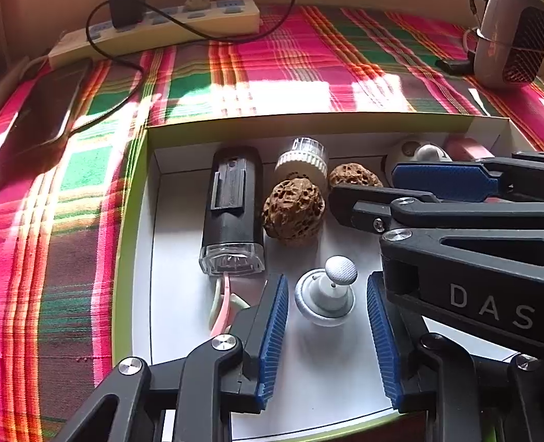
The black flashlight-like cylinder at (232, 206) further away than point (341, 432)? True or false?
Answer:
True
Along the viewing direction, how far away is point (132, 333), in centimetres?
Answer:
Approx. 10.8 centimetres
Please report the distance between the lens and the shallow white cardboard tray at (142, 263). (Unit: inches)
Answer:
Approx. 5.3 inches
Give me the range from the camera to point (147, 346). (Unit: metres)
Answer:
Approx. 0.119 metres
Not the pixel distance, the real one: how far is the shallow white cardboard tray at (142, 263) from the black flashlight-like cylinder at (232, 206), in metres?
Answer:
Approx. 0.049 metres
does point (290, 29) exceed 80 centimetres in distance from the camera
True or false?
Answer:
False
